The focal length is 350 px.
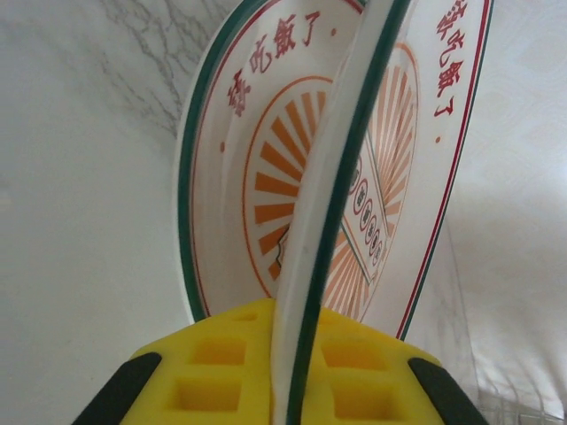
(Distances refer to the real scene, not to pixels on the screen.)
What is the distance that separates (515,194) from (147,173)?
327 millimetres

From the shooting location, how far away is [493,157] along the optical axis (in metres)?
0.305

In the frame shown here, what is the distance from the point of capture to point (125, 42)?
104 mm

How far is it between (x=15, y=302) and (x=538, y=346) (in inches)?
20.27

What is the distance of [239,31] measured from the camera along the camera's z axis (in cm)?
12.7

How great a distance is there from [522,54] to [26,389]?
330 mm

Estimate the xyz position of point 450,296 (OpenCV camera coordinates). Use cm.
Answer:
(19.0, 9.6, 38.8)

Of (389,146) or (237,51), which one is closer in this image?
(237,51)

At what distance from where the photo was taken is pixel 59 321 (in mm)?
92

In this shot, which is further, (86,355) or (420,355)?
(86,355)

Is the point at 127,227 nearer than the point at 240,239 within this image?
Yes

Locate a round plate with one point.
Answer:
(350,177)

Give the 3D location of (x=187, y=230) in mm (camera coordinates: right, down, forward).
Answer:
(-33, 7, 121)

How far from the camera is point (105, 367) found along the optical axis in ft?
0.334

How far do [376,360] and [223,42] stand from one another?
114 mm

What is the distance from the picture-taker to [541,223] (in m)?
0.317

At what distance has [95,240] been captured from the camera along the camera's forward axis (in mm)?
99

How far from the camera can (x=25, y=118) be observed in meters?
0.086
